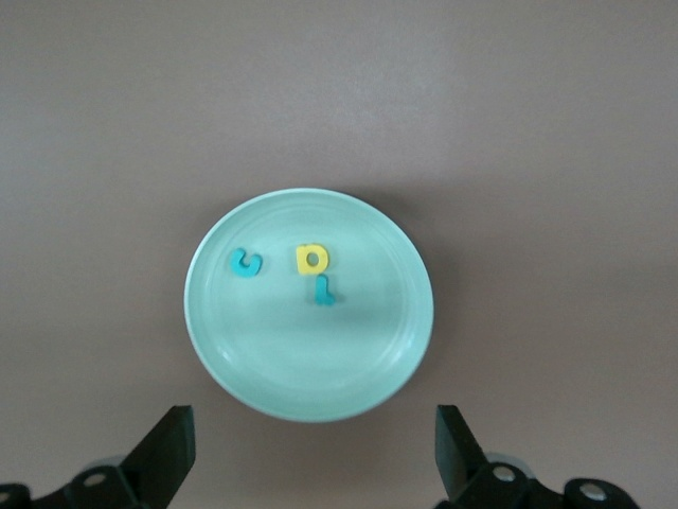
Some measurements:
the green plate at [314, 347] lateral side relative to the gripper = Left.
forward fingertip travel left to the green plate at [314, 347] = 0.182 meters.
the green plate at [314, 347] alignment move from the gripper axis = Left by 0.014 meters; down by 0.028 meters.
